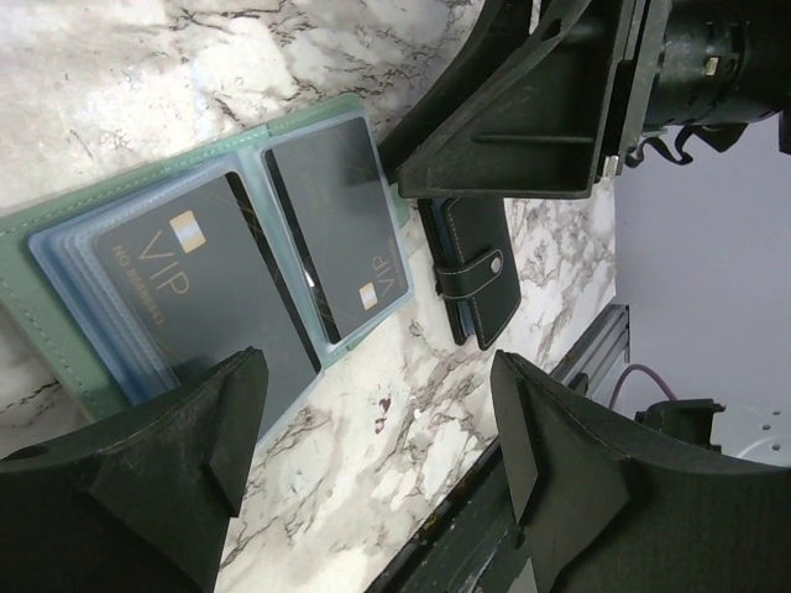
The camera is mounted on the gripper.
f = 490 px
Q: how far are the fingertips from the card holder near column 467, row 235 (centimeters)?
My estimate: 15.0 cm.
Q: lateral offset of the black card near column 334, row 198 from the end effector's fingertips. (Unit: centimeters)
Should be 2.0 cm to the left.
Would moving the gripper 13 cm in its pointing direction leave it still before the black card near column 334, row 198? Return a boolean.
false
